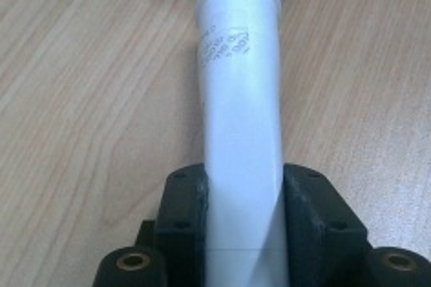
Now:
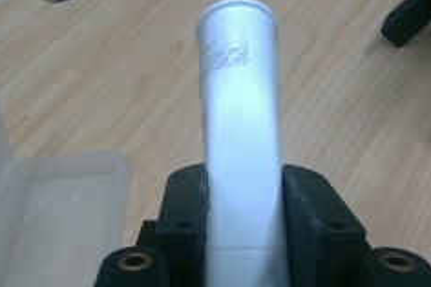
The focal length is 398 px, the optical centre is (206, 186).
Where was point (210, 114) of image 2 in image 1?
moved
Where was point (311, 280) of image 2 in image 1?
on the gripper
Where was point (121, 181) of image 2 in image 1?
out of view
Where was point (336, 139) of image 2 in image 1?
out of view
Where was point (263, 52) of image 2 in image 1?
moved
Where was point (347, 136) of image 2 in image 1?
out of view
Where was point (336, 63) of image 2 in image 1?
out of view
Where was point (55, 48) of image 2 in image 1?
out of view
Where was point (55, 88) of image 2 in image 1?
out of view
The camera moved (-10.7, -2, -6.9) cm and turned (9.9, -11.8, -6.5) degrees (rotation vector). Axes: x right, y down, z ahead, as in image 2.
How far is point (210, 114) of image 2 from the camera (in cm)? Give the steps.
In image 1: it moved, so can't triangulate
Estimated depth: about 11.1 cm
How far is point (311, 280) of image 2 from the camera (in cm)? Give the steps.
In image 1: it moves with the camera, so can't triangulate
Estimated depth: about 7.8 cm
